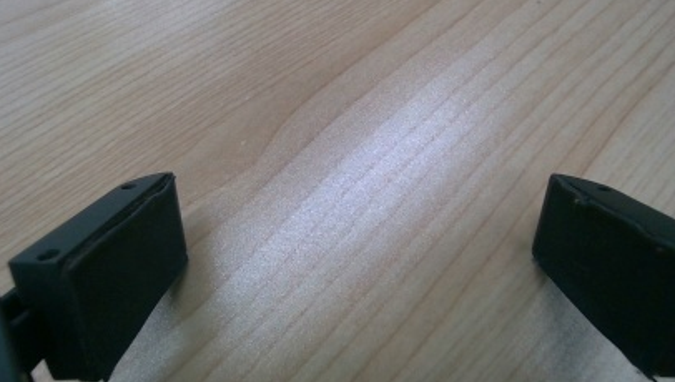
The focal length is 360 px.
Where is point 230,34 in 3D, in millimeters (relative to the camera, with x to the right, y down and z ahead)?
(-38, -55, 126)

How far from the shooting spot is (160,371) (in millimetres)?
85

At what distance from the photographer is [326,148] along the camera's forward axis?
0.357 ft

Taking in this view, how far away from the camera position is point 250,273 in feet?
0.308

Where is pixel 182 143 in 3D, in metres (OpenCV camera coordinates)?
(-0.047, -0.014, 0.109)

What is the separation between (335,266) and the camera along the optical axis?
0.095 metres

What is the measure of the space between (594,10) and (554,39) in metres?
0.023

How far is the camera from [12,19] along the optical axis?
12.7cm

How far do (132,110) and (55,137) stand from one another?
2.3 cm

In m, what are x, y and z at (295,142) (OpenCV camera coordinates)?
(-0.013, -0.015, 0.110)

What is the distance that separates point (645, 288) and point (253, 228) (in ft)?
0.277

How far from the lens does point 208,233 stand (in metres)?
0.098

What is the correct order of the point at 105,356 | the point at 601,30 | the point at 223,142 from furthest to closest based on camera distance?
the point at 601,30 > the point at 223,142 > the point at 105,356

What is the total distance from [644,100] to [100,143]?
173 millimetres

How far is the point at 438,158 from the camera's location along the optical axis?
10.8 cm

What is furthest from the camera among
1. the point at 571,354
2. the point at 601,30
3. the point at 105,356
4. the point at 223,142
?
the point at 601,30

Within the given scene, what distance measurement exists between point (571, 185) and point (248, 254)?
0.078 meters

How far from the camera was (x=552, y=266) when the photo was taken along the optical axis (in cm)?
8.3

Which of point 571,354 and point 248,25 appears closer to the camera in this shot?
point 571,354

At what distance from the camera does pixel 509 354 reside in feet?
0.287

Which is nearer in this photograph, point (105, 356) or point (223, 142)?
point (105, 356)

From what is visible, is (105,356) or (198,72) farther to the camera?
(198,72)

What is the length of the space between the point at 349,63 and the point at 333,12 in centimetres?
2.5
